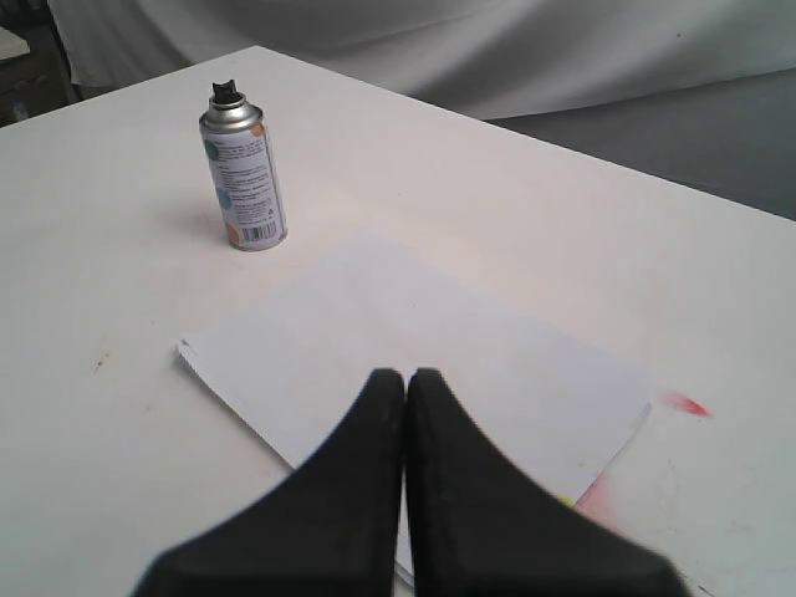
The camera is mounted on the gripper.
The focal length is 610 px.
(1) Is the paper seen at (556, 403) down or up from the can seen at (233, 129) as it appears in the image?
Solution: Down
(2) Tell me whether the can seen at (233, 129) is left or right of the paper seen at (556, 403) in the image.
Solution: Left
(3) Is the can seen at (233, 129) narrow enough to fit between gripper fingers that open to 26 millimetres?
Solution: Nope
